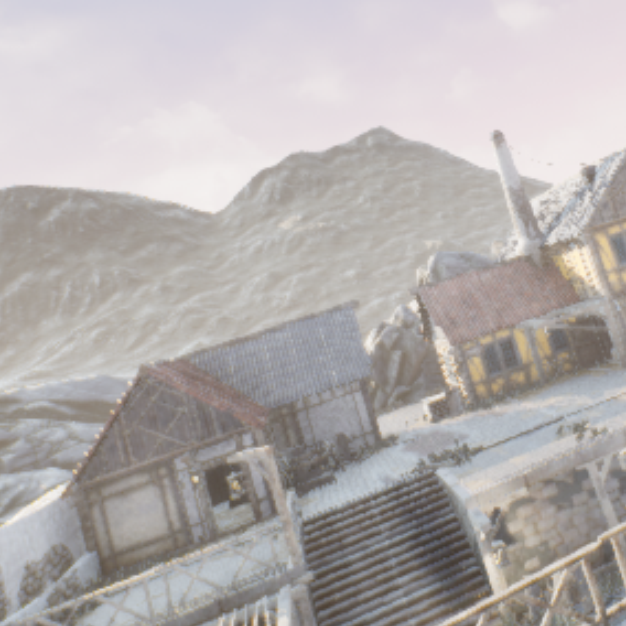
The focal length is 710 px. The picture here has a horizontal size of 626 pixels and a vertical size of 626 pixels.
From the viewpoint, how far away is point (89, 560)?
82.1 feet

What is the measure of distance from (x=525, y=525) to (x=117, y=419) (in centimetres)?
1333

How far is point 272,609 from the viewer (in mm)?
19731

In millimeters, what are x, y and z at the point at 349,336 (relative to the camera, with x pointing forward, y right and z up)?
(31698, 1798, -835)

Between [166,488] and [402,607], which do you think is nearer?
[402,607]

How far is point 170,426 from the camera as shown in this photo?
83.5 feet

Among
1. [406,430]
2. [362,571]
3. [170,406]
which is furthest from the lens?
[406,430]

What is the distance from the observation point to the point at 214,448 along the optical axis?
25744 mm

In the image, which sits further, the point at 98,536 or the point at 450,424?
the point at 450,424

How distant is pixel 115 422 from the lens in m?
25.4

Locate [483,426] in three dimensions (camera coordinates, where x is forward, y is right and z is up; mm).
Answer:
(27448, 6681, -4231)

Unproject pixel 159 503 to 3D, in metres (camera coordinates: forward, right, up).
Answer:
(25.69, -4.54, -5.80)

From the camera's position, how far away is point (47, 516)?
24436 millimetres

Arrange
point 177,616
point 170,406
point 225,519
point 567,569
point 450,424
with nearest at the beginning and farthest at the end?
point 567,569 < point 177,616 < point 170,406 < point 225,519 < point 450,424

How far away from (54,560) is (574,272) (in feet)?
72.7

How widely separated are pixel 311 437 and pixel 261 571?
11599 millimetres

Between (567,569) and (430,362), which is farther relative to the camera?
(430,362)

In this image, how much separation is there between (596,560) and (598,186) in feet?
52.8

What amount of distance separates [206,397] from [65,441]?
19174mm

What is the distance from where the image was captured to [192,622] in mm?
19566

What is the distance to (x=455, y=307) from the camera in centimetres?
3254

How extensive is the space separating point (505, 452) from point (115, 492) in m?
12.5

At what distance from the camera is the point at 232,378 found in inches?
1245
